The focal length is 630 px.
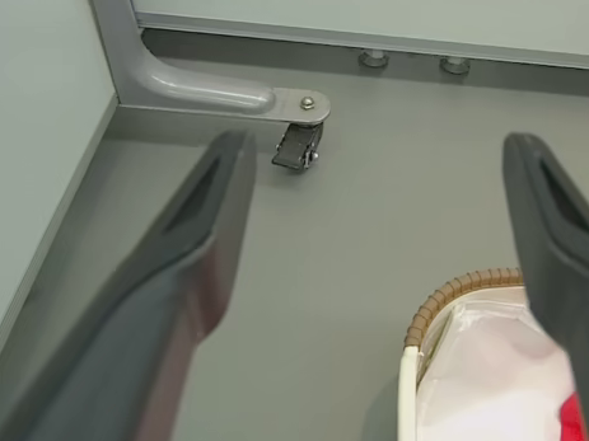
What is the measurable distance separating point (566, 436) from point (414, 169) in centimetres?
31.0

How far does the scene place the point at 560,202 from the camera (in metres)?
0.087

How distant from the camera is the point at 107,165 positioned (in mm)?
674

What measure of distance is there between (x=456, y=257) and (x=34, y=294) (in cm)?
38.6

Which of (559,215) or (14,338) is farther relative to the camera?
(14,338)

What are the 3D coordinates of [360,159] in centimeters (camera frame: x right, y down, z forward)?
(7.6, -6.7, 68.0)

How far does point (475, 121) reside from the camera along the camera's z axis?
2.350 feet

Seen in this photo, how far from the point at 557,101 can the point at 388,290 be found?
0.358 metres

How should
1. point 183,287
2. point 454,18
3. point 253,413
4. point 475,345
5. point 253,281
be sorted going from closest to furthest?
point 183,287
point 475,345
point 253,413
point 253,281
point 454,18

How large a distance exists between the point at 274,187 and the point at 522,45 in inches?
12.85

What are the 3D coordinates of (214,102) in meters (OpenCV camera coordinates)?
(-0.076, -0.117, 0.616)

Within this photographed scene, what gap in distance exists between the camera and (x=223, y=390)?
53.8 centimetres

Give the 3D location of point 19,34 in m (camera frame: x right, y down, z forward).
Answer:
(-0.187, -0.127, 0.432)

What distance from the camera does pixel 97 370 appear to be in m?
0.073

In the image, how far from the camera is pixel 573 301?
7.8cm

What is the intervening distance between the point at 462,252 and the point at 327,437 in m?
0.216

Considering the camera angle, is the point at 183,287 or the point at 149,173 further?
the point at 149,173

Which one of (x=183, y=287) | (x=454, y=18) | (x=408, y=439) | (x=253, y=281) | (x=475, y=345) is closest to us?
(x=183, y=287)

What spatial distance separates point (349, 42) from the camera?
698mm

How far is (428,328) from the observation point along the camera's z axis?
1.327 ft

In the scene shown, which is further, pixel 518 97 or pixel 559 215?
pixel 518 97

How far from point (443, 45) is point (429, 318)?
0.397 m

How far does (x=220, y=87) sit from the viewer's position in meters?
0.615
